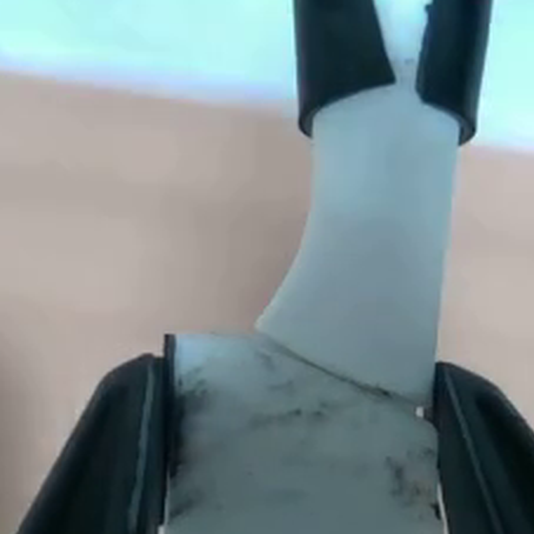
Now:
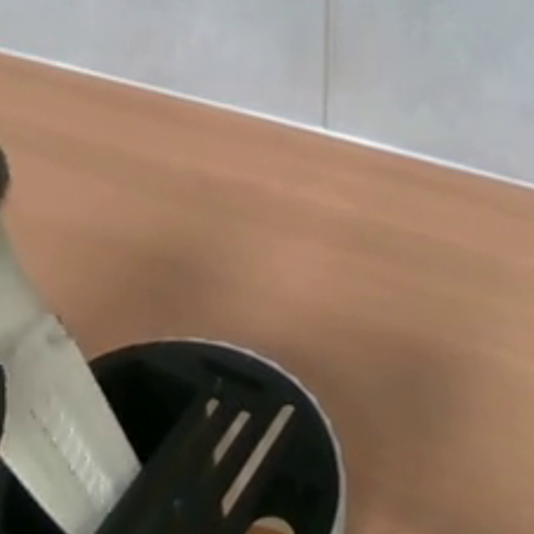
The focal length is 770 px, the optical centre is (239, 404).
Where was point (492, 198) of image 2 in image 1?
[210, 130]
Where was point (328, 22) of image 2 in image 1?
out of view
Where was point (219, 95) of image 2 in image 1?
out of view
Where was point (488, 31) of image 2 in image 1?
out of view
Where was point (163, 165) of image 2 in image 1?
out of view
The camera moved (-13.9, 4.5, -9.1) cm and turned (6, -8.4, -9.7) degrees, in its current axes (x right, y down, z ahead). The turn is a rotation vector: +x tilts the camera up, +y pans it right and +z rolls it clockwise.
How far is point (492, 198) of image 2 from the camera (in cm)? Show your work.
Same point in image 1: (210, 130)
Lens distortion: small
Without the rotation = (210, 130) rotated by (-6, 8.4, 9.7) degrees = (361, 224)
Disparity in x = 361 - 492 = -131 px
Pixels from centre = 361 - 239 = 122 px
Depth = (focal length * move right - pixels from centre * move ahead) / disparity = (770 * (-13.9) - 122 * (-9.1)) / (-131) = (-10703 - (-1110.2)) / (-131) = -9592.8 / (-131) = 73.2 cm
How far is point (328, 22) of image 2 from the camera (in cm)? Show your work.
Same point in image 1: out of view, so can't triangulate
Depth by eye ~ 68.9 cm
